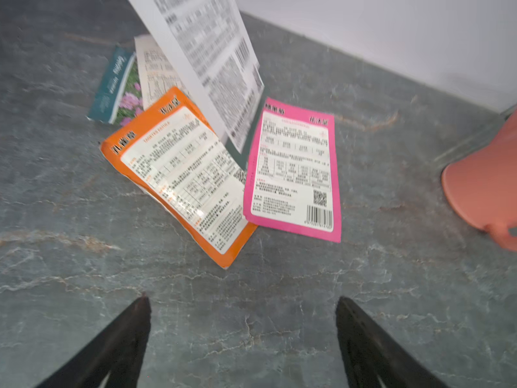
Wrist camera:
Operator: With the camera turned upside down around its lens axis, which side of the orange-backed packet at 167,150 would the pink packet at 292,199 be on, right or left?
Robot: left
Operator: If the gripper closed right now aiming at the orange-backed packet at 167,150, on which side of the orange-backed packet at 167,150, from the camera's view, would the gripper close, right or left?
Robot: right
